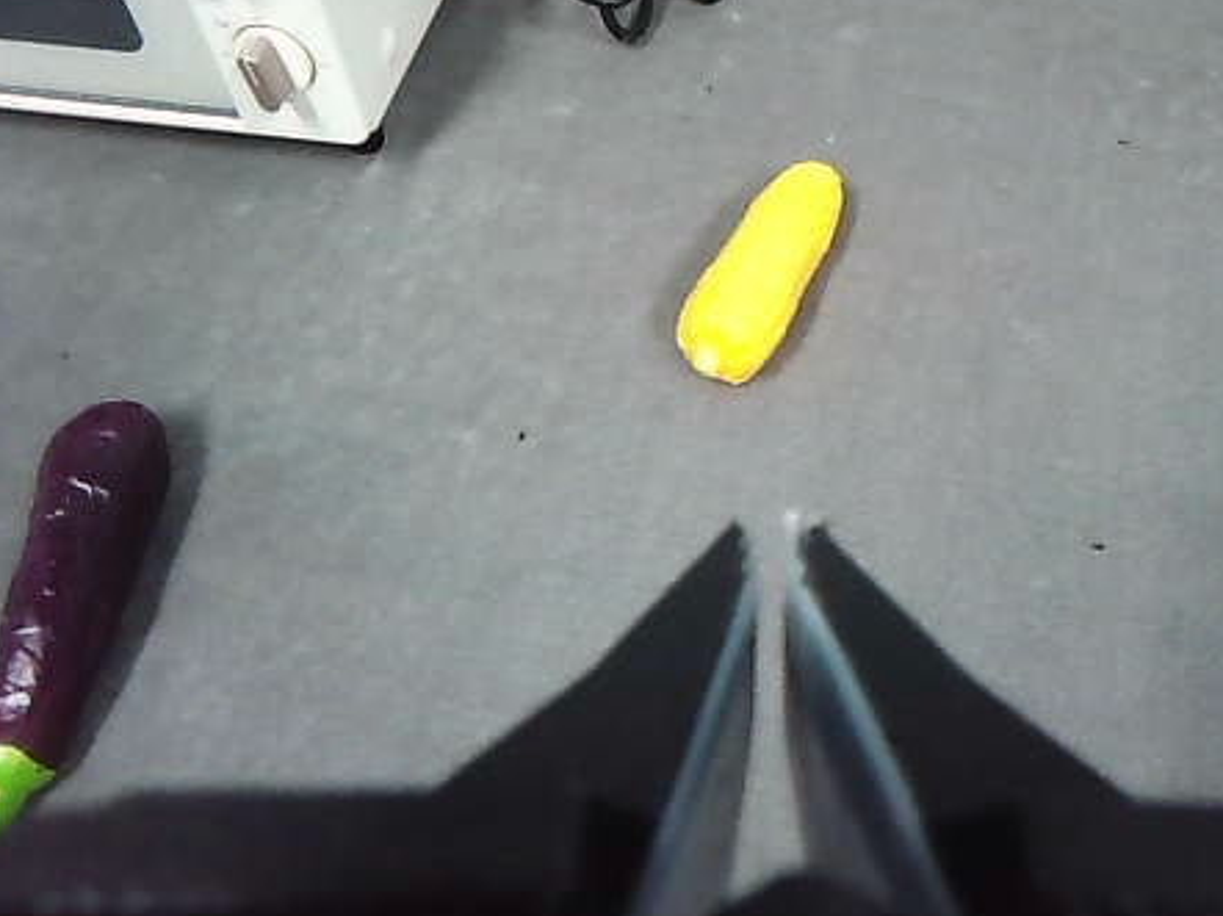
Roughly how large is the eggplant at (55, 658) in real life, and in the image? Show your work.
Real size ≈ 15.4 cm
Endpoints: (15, 814), (122, 401)
Apparent size = √((122 − 15)² + (814 − 401)²) = 427 px
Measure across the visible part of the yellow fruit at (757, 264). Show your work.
Real size ≈ 4.0 cm
Endpoints: (726, 243), (800, 292)
Apparent size = √((800 − 726)² + (292 − 243)²) = 89 px
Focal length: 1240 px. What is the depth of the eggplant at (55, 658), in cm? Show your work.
Depth = focal length × real size ÷ apparent size = 1240 × 15.4 ÷ 427 = 44.7 cm
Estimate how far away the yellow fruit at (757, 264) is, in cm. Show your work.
Depth = focal length × real size ÷ apparent size = 1240 × 4.0 ÷ 89 = 55.7 cm
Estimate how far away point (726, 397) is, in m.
0.553
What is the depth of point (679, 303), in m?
0.585
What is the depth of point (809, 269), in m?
0.571
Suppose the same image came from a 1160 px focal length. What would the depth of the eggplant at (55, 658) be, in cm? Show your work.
Depth = focal length × real size ÷ apparent size = 1160 × 15.4 ÷ 427 = 41.8 cm
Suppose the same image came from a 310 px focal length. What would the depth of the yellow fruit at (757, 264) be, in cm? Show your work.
Depth = focal length × real size ÷ apparent size = 310 × 4.0 ÷ 89 = 13.9 cm
